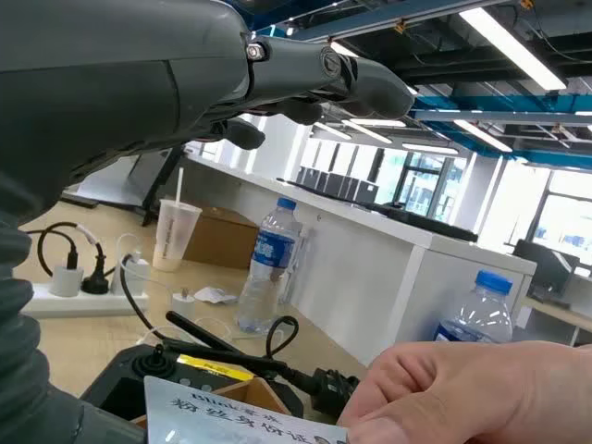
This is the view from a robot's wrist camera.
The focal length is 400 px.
### What's farther from the viewpoint: the point at <403, 327> or the point at <252, 307>?
point at <252, 307>

### From this vantage point, how far off is the point at <270, 252>? I need it in metres.
0.626

### Need depth of the point at <253, 321> from the camera. I need it in metres.
0.632

